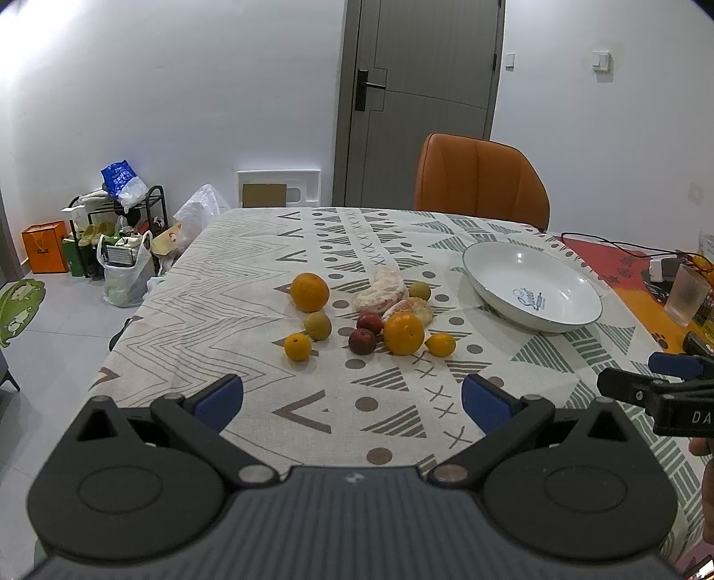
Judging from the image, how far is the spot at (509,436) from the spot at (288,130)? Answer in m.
About 1.810 m, straight-line.
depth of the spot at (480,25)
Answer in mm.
I'd say 1297 mm.
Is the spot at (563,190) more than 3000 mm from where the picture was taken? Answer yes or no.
No
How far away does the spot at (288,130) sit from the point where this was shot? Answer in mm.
Approximately 1577 mm.
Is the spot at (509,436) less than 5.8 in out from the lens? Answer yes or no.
Yes
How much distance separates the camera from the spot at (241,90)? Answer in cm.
142.0 cm from the camera.
